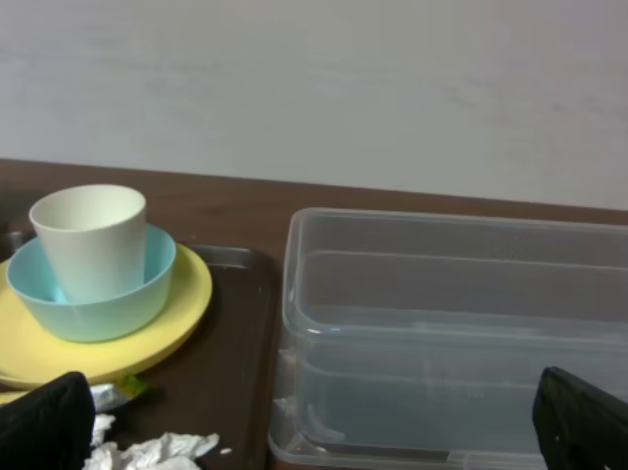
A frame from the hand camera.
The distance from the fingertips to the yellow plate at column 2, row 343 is 306 millimeters.
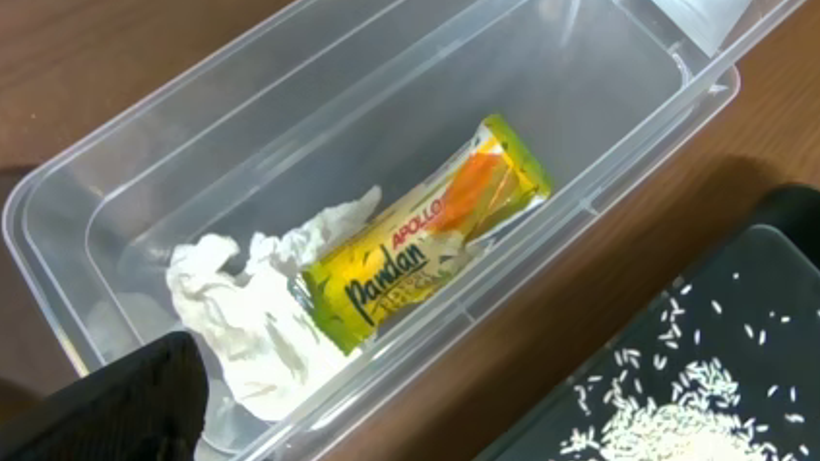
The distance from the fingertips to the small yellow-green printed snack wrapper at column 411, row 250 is 214 millimeters.
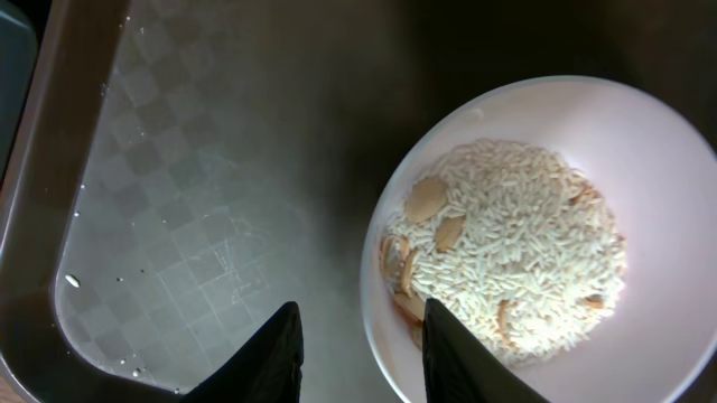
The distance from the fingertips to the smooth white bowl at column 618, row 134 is 111 millimeters.
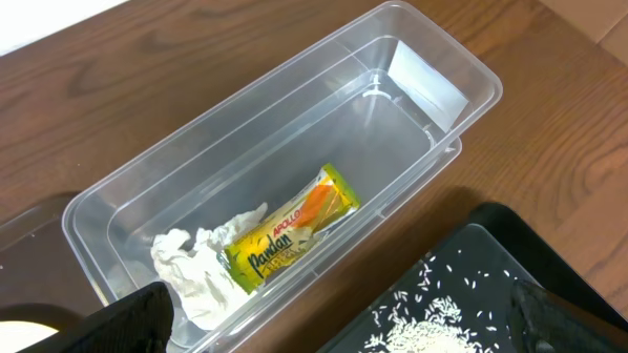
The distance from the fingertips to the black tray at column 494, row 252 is 276 millimeters.
